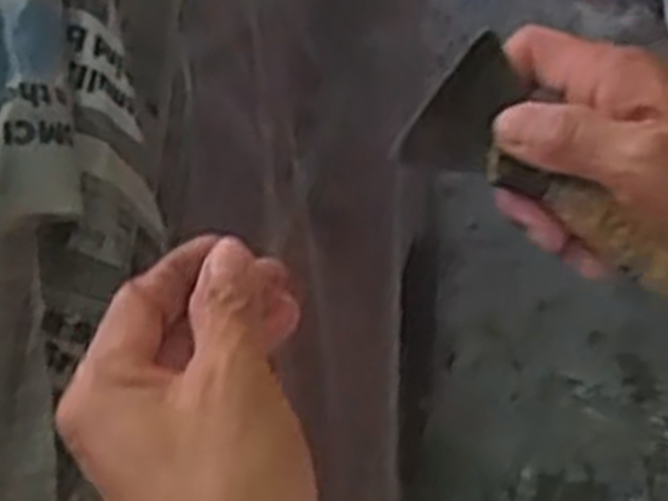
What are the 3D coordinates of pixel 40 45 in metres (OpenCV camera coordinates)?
(-0.137, -0.096, 0.575)

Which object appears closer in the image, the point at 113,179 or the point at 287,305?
the point at 287,305

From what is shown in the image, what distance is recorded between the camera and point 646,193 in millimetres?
421

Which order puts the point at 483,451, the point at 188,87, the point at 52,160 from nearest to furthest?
the point at 52,160, the point at 188,87, the point at 483,451

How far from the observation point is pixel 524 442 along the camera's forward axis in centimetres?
195.3

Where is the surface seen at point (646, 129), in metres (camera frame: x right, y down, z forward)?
(0.106, -0.041, 0.418)

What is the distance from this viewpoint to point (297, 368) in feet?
3.075

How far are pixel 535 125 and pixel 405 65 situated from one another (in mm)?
586

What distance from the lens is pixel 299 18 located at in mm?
917

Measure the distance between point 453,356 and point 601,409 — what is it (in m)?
0.248

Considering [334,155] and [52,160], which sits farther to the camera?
[334,155]

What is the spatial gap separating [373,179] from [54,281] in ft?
1.306

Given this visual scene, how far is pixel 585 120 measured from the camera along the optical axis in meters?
0.434

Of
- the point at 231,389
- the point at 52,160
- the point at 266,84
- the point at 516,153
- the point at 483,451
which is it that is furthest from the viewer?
the point at 483,451

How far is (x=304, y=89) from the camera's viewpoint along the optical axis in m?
0.912

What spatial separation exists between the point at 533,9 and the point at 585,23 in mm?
109

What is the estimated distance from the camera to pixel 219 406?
37.2 centimetres

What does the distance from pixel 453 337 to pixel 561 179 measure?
4.868 feet

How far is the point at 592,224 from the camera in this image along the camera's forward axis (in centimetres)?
45.5

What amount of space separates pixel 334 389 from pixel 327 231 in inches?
4.99

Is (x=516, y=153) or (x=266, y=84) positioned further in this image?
(x=266, y=84)

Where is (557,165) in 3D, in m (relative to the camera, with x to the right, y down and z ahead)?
(0.080, -0.030, 0.438)

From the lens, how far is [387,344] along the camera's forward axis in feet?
3.255
